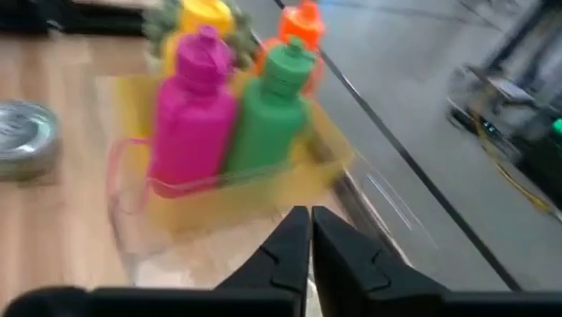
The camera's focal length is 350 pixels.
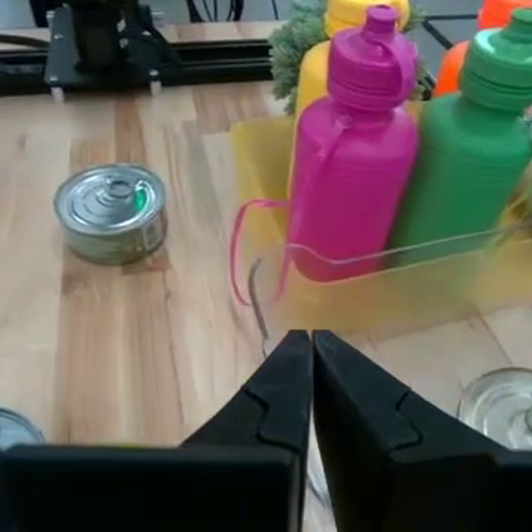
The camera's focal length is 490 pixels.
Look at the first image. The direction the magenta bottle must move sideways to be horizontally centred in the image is right.
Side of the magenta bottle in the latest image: right.
